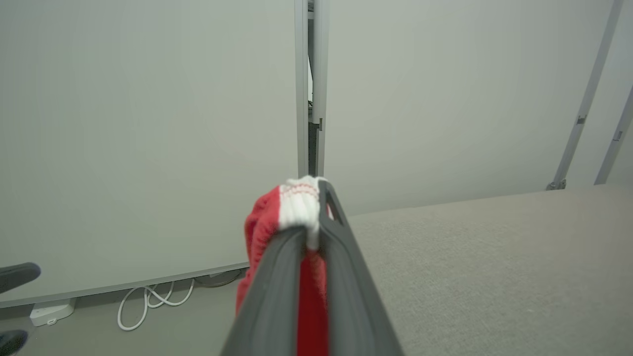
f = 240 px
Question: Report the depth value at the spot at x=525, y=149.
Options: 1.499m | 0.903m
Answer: 0.903m

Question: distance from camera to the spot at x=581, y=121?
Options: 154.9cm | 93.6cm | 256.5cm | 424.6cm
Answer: 93.6cm

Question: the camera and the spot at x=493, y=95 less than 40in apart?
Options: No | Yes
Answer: Yes

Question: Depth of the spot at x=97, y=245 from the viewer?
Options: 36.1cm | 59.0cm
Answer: 59.0cm

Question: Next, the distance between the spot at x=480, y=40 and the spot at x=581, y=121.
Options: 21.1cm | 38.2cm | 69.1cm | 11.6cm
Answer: 69.1cm

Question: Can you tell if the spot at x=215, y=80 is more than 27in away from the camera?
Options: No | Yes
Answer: No

